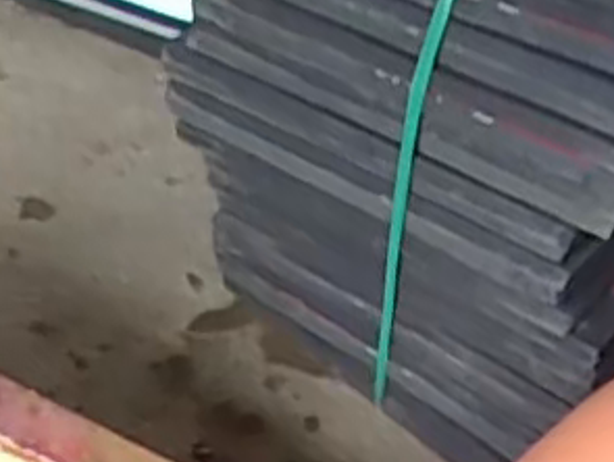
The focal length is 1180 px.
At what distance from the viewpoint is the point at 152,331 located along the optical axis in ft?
2.66

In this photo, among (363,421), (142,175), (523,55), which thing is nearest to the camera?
(523,55)

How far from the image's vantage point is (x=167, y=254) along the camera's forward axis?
0.87 meters

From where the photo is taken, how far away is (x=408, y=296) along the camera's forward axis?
699 millimetres

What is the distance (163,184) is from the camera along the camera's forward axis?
3.198 ft

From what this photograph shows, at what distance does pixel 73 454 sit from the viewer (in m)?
0.56

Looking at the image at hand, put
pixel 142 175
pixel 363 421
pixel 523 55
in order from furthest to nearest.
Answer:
1. pixel 142 175
2. pixel 363 421
3. pixel 523 55

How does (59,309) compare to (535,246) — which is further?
(59,309)

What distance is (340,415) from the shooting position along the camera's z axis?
77.0 centimetres

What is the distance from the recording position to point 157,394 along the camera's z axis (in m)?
0.77

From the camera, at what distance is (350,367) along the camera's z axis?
2.539 feet

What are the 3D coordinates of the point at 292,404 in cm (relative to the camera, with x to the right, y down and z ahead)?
(-0.9, 11.4, 77.7)

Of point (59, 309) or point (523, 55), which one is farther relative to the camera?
point (59, 309)

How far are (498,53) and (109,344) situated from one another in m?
0.35

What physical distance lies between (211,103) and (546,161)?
22.8 centimetres

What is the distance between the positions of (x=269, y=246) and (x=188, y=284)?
115 millimetres

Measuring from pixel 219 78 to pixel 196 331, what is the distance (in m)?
0.20

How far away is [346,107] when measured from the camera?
665mm

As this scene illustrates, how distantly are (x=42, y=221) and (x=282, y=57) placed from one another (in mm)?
330

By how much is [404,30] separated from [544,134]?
0.333ft

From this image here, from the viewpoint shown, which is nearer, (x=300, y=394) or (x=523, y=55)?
(x=523, y=55)

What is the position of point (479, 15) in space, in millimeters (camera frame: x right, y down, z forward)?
(90, -112, 611)

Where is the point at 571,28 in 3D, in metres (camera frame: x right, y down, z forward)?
(0.131, -0.100, 0.582)
